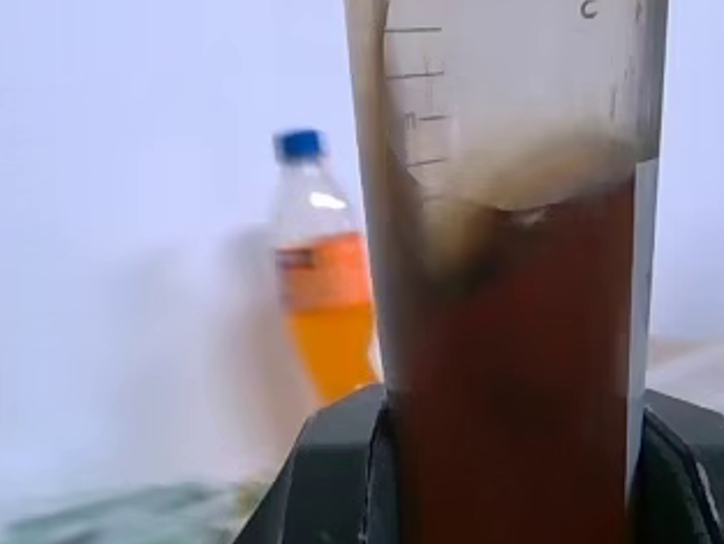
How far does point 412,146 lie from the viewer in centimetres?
7.4

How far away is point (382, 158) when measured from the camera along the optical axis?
0.252 feet

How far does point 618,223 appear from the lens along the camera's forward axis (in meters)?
0.073

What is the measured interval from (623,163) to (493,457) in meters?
0.027

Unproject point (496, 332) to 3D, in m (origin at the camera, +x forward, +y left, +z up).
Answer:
(0.074, -0.011, -0.005)

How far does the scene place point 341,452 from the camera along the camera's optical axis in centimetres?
7.7

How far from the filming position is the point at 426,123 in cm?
7.3

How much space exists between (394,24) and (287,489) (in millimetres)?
38

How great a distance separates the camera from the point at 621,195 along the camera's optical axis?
0.073 metres

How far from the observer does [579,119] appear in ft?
0.234

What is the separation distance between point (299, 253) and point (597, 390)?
1.785ft

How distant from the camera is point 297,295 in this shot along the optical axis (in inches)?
24.48

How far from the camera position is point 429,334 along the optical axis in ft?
0.253

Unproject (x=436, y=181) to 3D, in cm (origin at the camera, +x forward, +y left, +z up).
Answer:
(7.4, -0.6, 0.7)

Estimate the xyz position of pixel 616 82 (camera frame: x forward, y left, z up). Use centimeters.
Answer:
(7.2, -2.0, 1.5)
